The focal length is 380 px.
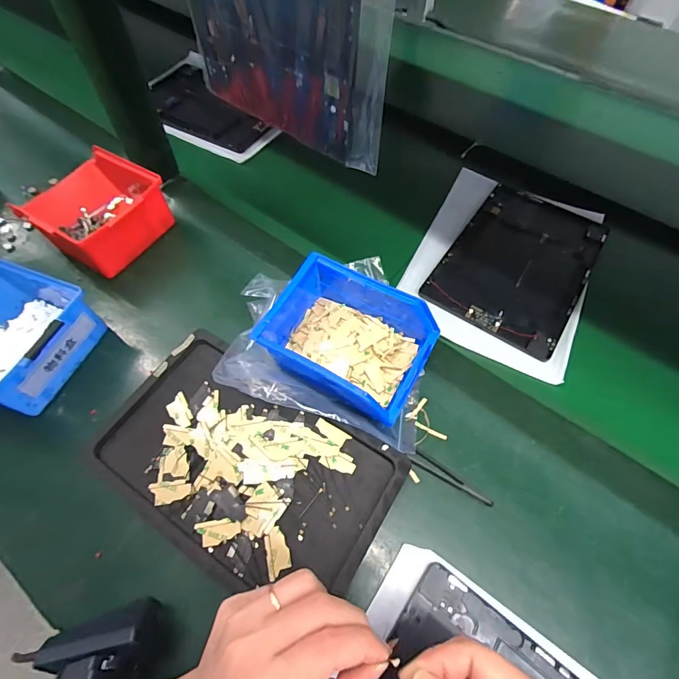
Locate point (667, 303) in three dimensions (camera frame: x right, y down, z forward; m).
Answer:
(0.509, -0.056, 0.594)

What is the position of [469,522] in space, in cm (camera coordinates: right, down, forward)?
(11.0, 15.5, 32.5)

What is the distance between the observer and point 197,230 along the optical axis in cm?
49.3

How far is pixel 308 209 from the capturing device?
53.7cm

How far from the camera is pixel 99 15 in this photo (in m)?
0.351

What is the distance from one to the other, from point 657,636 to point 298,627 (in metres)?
0.285

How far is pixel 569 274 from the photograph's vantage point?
462mm

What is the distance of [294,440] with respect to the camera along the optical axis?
1.121ft

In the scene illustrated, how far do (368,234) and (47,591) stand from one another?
490 mm

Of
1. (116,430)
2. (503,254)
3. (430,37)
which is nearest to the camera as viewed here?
(116,430)

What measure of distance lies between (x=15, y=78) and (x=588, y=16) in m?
1.316

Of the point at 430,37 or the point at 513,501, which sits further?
the point at 430,37

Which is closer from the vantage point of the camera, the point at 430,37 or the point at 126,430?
the point at 126,430

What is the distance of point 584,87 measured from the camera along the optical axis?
72.0cm

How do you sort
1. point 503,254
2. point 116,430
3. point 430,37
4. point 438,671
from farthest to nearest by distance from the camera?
point 430,37 > point 503,254 > point 116,430 > point 438,671

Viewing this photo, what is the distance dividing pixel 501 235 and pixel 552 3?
3.137ft

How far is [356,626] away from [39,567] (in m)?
0.276

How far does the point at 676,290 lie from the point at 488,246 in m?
0.342

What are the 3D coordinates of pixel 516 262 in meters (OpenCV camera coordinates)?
(0.219, -0.096, 0.474)

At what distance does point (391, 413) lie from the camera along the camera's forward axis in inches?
12.82

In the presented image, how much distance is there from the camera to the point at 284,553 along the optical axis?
0.980 feet

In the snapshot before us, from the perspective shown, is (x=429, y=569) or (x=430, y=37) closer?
(x=429, y=569)

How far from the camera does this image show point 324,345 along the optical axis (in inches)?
14.60
